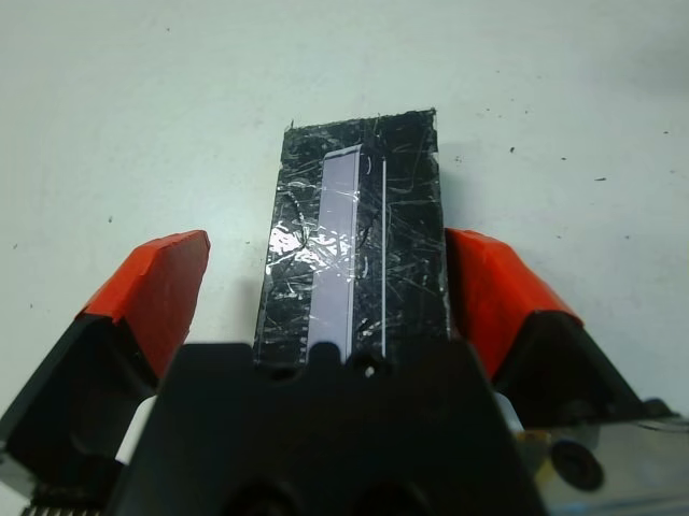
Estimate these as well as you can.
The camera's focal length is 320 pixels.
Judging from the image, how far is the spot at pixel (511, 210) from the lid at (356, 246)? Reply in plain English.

Approximately 78 mm.

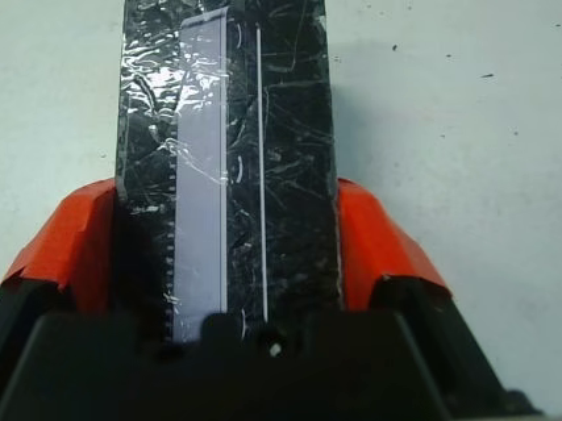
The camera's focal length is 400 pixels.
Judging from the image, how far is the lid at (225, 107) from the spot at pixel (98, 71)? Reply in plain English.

Approximately 105 mm.

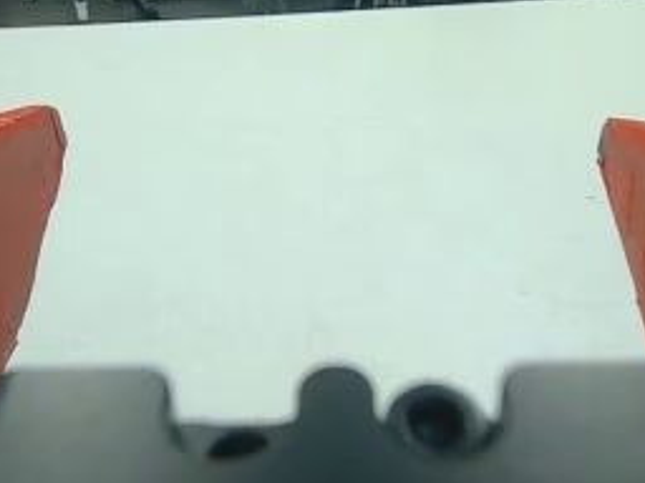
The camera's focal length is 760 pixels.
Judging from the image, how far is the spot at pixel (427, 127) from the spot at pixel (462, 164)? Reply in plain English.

Approximately 57 mm.

